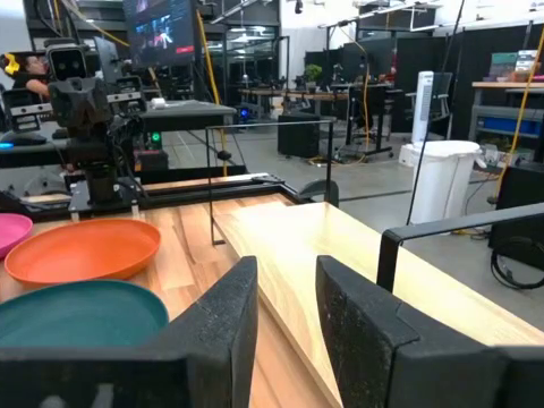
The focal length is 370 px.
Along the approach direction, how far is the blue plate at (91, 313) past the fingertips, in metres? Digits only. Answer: 0.229
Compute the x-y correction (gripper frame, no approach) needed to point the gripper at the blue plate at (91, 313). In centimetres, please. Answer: left by 18.8 and down by 18.8
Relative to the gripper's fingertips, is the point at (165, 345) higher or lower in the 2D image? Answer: lower
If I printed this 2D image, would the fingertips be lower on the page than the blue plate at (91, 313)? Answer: no
